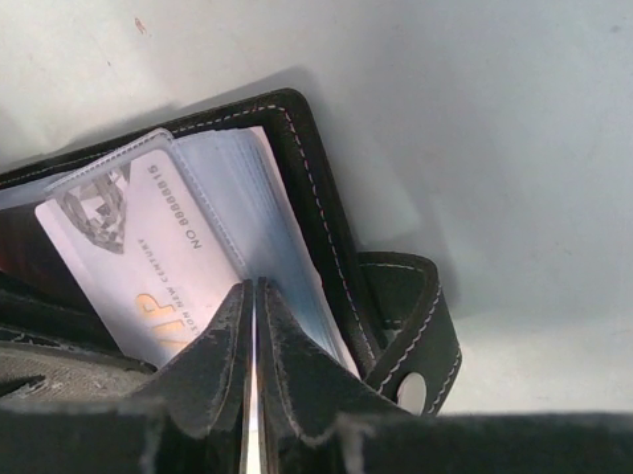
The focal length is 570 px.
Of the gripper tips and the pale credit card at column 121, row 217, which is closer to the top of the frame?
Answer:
the pale credit card at column 121, row 217
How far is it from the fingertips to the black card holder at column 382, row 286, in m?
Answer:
0.035 m
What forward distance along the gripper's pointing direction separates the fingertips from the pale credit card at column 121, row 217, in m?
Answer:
0.023 m
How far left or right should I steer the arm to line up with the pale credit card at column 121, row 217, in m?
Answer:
0.038 m left
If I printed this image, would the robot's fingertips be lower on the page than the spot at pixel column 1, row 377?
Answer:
no
